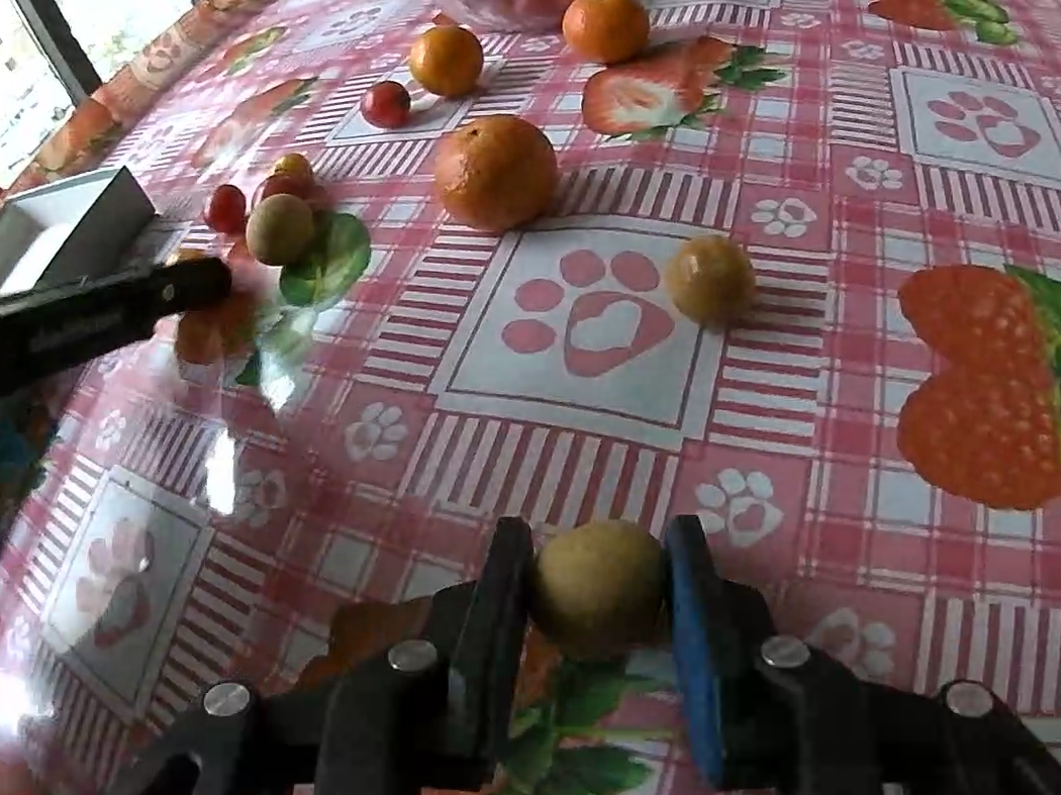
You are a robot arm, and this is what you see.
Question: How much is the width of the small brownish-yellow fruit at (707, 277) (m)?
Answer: 0.023 meters

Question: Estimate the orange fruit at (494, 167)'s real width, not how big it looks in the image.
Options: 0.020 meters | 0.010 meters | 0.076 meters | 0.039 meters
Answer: 0.039 meters

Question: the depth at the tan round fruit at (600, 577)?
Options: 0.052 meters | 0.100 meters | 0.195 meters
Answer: 0.100 meters

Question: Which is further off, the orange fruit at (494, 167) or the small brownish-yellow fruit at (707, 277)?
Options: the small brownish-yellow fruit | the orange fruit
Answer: the orange fruit

